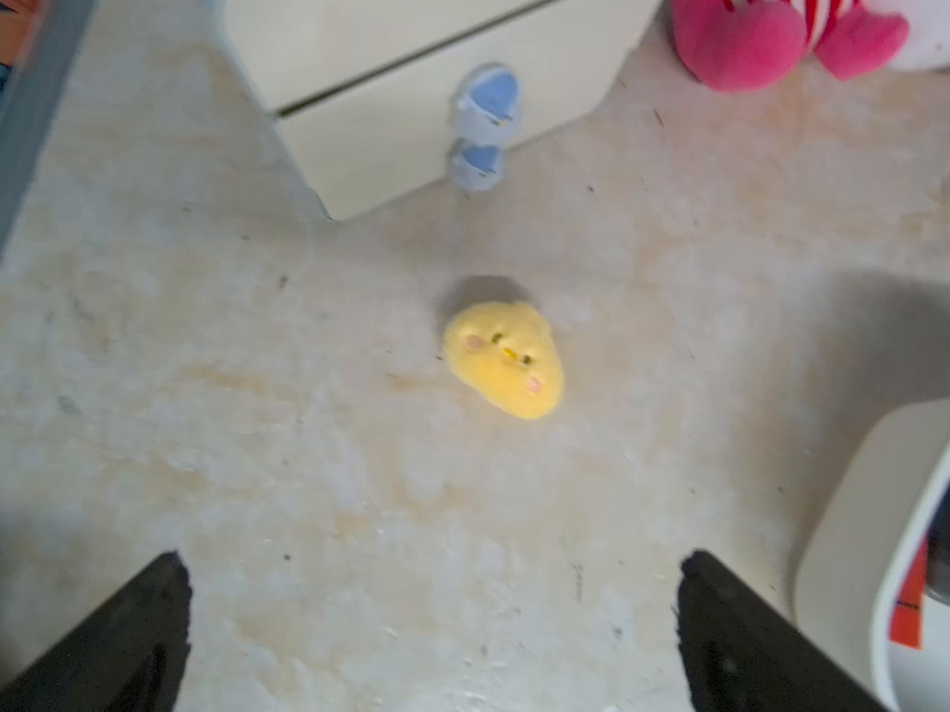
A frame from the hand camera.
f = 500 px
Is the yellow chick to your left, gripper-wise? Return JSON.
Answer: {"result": false}
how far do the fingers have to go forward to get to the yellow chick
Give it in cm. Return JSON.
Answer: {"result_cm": 14.3}
